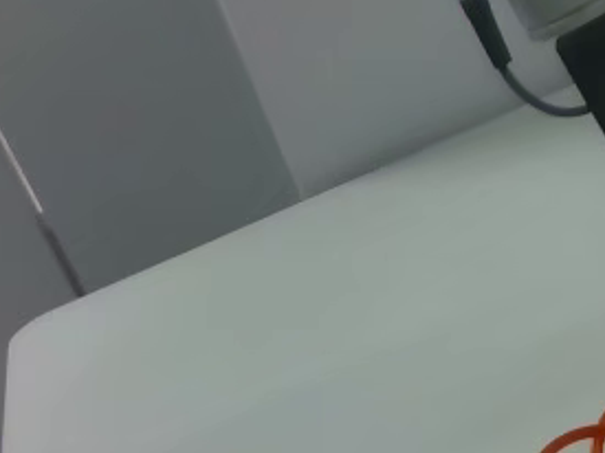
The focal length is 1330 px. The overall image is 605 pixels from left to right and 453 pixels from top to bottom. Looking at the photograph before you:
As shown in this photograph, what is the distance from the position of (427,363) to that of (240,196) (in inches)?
21.11

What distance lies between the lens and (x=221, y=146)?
1.101m

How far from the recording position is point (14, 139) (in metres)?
1.077

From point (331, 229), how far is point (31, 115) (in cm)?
36.0

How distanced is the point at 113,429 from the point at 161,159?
457mm

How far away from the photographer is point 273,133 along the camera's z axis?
87.1cm

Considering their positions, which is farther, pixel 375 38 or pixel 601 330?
pixel 375 38

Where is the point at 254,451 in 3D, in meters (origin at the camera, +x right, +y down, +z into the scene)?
(-0.022, 0.100, 0.589)

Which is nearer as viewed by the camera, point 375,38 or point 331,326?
point 331,326

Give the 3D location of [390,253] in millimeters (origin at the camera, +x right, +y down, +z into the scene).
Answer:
(48, 15, 734)

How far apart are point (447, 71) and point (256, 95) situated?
12.4 cm

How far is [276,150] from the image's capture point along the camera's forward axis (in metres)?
0.884

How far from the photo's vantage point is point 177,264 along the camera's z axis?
852mm

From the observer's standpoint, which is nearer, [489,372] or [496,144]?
[489,372]

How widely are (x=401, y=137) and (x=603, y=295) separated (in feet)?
1.006

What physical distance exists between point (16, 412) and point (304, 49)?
11.21 inches

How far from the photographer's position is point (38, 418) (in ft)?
2.345

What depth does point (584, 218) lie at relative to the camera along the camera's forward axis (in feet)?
2.222

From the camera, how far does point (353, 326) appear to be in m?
0.666

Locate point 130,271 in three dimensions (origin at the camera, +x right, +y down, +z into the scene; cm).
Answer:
(-14.2, 3.8, 113.0)

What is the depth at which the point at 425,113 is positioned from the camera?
0.872 m
